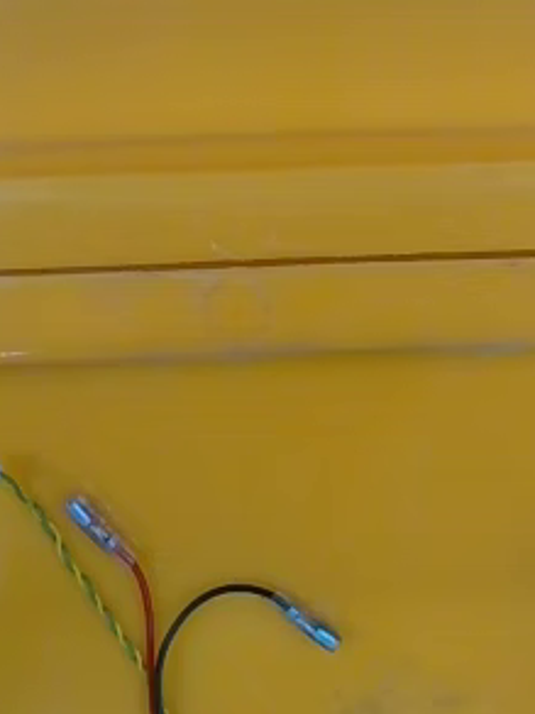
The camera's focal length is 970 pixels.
**Question:** Would you say the spot at (394, 240) sits under 40 centimeters away from the camera? Yes or no?
**Answer:** Yes.

**Question:** What depth does the camera see the spot at (13, 397) at in cm? Just the number.
**Answer:** 24.0

**Question:** Along the viewing direction, how far away is the spot at (135, 671) in cm? Just the number.
**Answer:** 25.6

